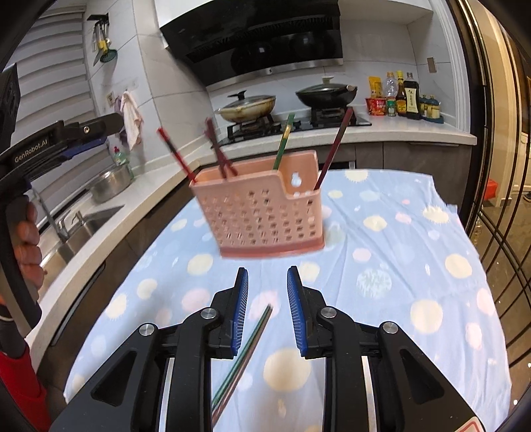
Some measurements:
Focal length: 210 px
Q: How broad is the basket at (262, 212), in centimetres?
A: About 17.7 cm.
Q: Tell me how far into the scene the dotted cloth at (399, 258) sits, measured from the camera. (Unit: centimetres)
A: About 26.3 cm.
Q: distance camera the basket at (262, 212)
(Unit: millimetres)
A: About 289 mm.
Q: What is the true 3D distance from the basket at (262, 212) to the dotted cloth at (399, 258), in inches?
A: About 8.6 in.
